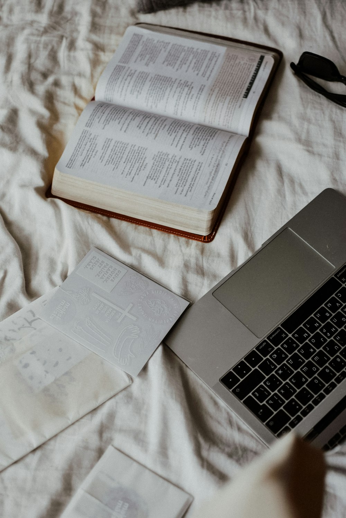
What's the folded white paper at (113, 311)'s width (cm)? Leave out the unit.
11.6
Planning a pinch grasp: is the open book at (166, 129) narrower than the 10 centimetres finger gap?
No
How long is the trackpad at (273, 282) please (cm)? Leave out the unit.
13.1
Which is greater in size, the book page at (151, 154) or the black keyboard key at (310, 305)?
book page
